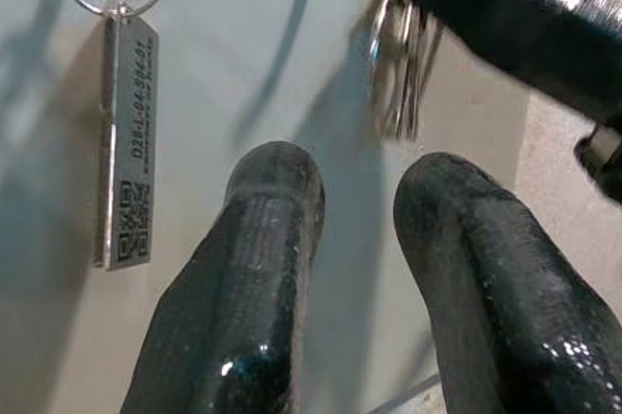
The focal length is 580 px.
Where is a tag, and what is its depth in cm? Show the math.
Position in the image: (132, 41)
Endpoints: (122, 268), (132, 17)
Size in the image = √((132 − 122)² + (268 − 17)²) = 251 px
Real size ≈ 4.9 cm
Depth = focal length × real size / size in the image = 580 × 4.9 / 251 = 11.3 cm
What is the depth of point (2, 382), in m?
0.119
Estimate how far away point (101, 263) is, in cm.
10.3
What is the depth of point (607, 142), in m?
0.160
